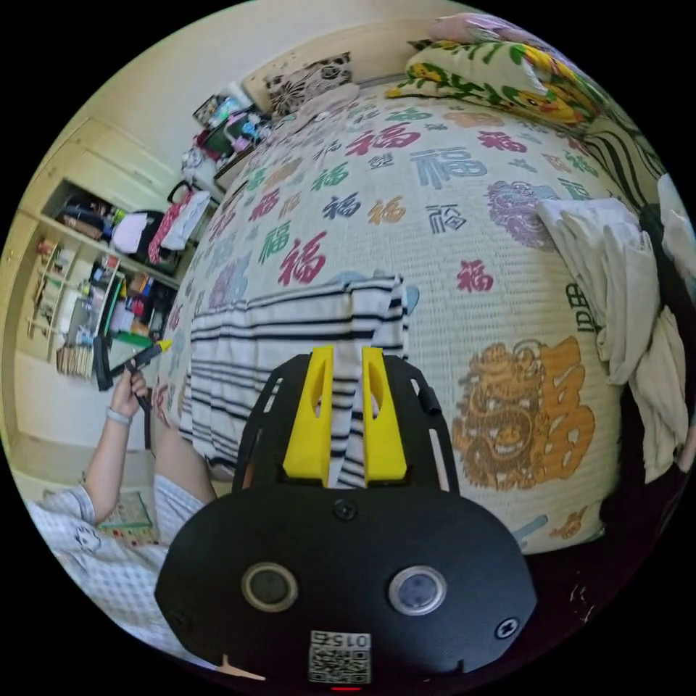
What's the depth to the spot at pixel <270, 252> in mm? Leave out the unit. 369
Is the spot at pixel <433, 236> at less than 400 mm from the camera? Yes.
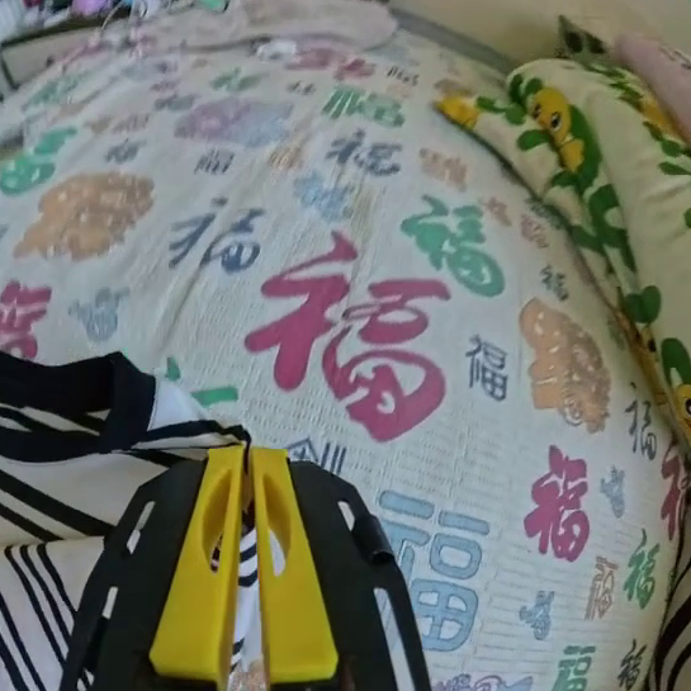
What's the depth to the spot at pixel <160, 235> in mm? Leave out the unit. 362
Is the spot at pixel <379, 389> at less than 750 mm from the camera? Yes.
